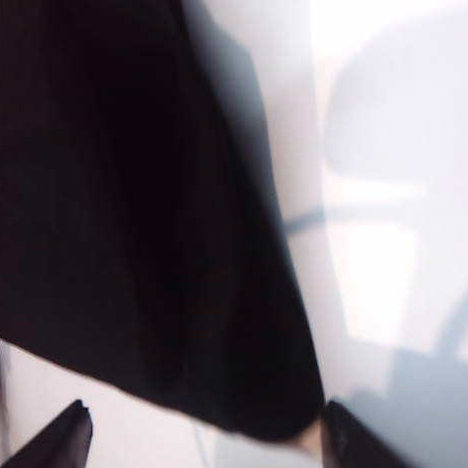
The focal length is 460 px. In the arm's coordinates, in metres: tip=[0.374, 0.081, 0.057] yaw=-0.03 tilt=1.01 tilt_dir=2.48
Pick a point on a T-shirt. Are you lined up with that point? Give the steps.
T-shirt: at (264, 397)
Going straight down, the gripper lands at: (309, 389)
Offset right in the picture ≈ -0.013 m
Offset up in the picture ≈ -0.004 m
Picture right, in the arm's axes = (cos(yaw), sin(yaw)) = (cos(-0.03), sin(-0.03)) = (1.000, -0.030)
Picture up, in the arm's axes = (-sin(yaw), cos(yaw)) = (0.030, 1.000)
Move = offset right * picture right + offset up * picture up = -0.013 * (1.000, -0.030) + (-0.004) * (0.030, 1.000) = (-0.013, -0.004) m
Target = tip + move = (0.374, 0.081) + (-0.013, -0.004) = (0.361, 0.077) m
Distance to move = sqrt((-0.013)^2 + (-0.004)^2) = 0.014 m
Lined up (within 0.02 m)? 0.014 < 0.02, so yes
